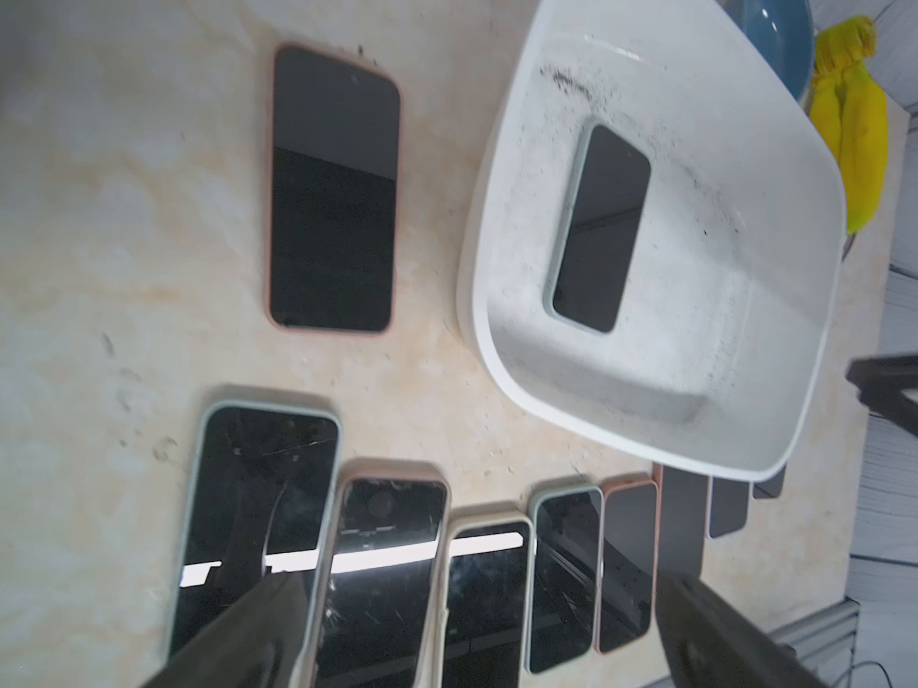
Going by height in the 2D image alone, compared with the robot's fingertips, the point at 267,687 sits lower.
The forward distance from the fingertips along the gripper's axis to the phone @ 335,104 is 20.5 cm.
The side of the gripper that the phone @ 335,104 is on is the left.
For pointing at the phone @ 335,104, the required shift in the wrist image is up.
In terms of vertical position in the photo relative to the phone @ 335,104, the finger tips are further down.
